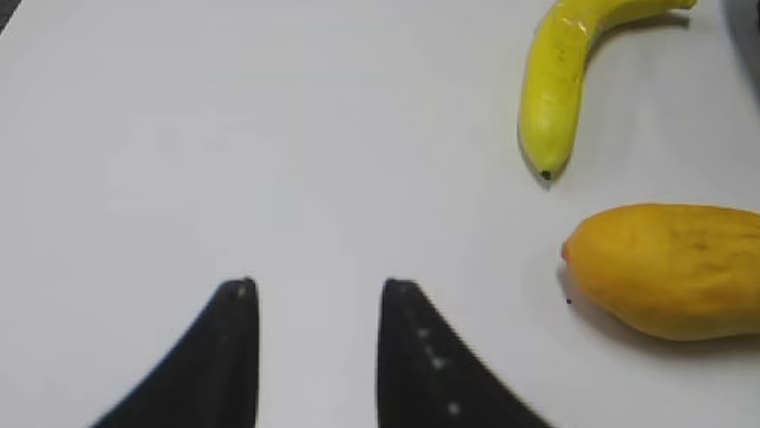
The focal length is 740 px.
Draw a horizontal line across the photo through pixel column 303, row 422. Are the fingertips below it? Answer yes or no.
No.
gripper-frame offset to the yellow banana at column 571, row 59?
Move 14.0 cm right, 3.0 cm down and 28.8 cm forward.
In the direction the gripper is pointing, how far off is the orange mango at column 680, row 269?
Roughly 15.9 cm.
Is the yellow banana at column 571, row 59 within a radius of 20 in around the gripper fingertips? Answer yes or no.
yes
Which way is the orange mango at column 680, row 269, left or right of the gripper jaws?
Hmm, right.
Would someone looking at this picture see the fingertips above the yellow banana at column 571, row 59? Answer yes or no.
No.
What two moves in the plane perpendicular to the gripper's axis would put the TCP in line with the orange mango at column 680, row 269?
Aligning the claw with the orange mango at column 680, row 269 in the tool frame takes 14.7 cm right and 8.1 cm down.
